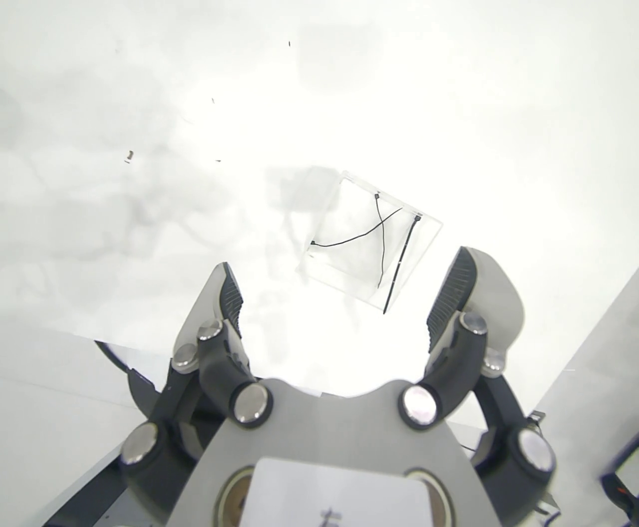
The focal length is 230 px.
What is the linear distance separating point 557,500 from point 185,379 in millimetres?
2521

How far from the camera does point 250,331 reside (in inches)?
9.85

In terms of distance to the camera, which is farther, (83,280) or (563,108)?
(83,280)

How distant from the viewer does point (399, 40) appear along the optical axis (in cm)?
17.6

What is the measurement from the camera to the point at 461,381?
0.061 metres

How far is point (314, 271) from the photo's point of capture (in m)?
0.231

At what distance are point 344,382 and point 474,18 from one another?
37.0 cm

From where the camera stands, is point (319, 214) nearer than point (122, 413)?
Yes

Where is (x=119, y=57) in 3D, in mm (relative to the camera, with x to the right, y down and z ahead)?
(-174, -151, 176)

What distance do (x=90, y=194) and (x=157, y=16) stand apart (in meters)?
0.162

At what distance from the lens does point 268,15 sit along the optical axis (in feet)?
0.559

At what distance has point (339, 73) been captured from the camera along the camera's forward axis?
0.181 meters

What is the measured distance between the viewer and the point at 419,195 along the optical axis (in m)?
0.210

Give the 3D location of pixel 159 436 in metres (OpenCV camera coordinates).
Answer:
(-0.048, 0.051, 0.060)

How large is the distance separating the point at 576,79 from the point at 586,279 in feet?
0.634

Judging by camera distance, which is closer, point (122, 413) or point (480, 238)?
point (480, 238)

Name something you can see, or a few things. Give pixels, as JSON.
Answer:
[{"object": "clear tray", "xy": [339, 224]}]

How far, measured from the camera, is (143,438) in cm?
6.0
